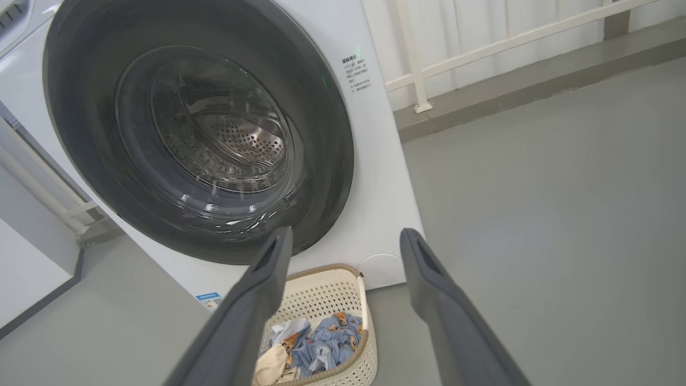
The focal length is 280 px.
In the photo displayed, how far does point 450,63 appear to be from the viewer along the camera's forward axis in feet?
3.549

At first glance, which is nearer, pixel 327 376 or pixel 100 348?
pixel 327 376

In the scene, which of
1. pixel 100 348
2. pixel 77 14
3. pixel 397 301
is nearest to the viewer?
pixel 77 14

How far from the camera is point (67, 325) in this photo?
0.973 meters

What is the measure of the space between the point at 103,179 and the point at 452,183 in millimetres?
838

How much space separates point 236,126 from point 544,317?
0.615 meters

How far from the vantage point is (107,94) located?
383 mm

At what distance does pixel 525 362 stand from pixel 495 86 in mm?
1074

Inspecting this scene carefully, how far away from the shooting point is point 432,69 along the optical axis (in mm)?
1096

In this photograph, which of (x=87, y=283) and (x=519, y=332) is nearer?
(x=519, y=332)

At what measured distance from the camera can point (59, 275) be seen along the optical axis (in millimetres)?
1301

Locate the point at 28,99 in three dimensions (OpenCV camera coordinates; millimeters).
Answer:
(-474, -141, 376)

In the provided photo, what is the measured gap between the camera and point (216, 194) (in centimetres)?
52.5

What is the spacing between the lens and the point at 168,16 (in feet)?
0.999

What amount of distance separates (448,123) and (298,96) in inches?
37.03

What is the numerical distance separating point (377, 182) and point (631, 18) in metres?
1.421

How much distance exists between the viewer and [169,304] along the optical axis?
855 mm

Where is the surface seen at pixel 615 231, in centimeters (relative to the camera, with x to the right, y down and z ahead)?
(53.6, 7.6, 53.6)

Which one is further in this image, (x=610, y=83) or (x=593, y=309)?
(x=610, y=83)

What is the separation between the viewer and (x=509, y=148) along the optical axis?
0.887m

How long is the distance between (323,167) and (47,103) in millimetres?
418

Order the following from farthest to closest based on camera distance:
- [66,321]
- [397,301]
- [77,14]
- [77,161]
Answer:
1. [66,321]
2. [397,301]
3. [77,161]
4. [77,14]

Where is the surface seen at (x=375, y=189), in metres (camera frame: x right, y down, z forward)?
(0.053, -0.006, 0.462)
